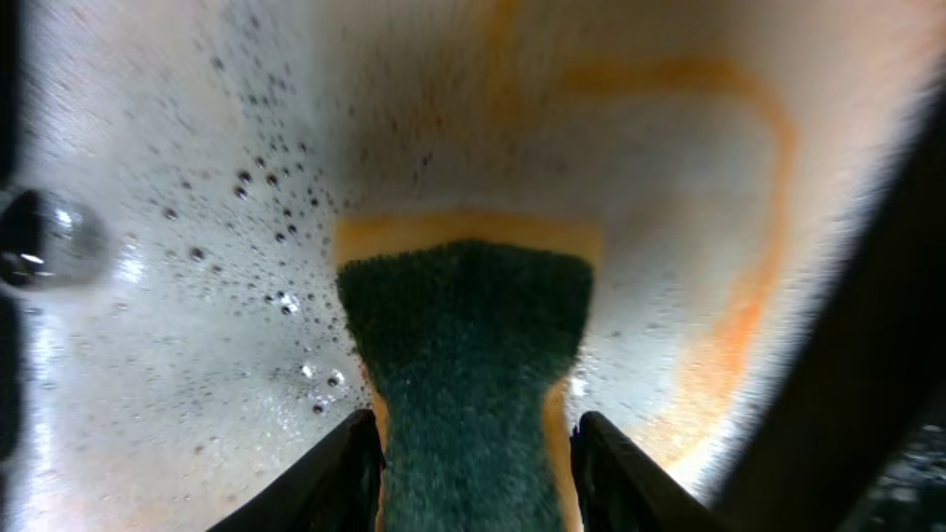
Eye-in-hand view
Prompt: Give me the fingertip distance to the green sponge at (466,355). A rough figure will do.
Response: 2 centimeters

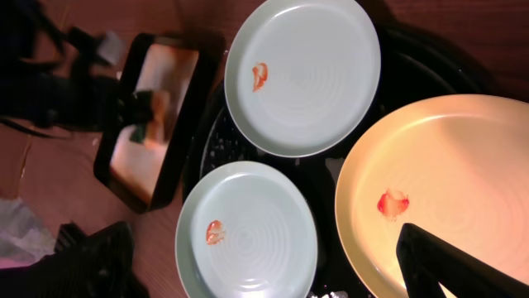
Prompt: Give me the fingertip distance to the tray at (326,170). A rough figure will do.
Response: 21 centimeters

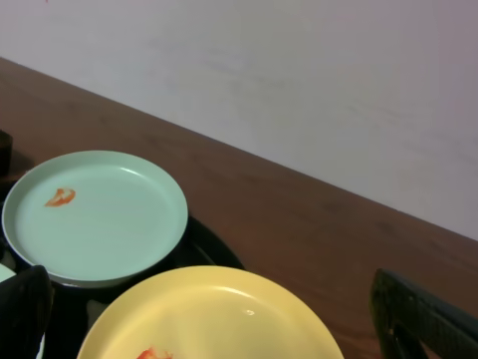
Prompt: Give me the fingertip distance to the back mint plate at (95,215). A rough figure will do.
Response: 28 centimeters

